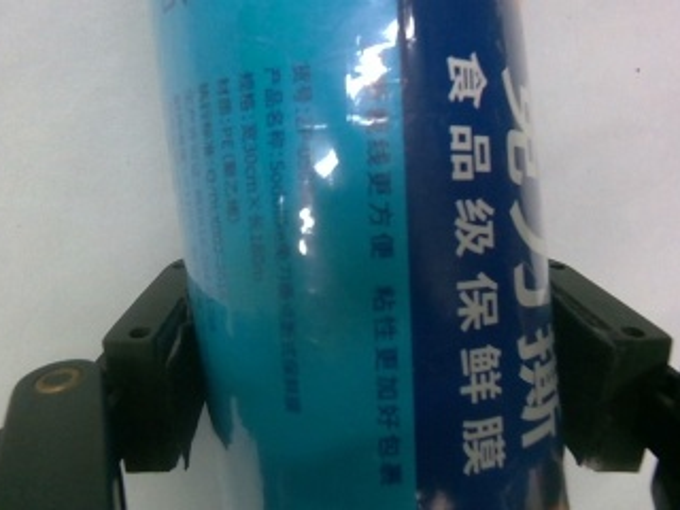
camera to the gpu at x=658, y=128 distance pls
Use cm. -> No gpu in this image.
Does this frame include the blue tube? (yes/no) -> Yes.
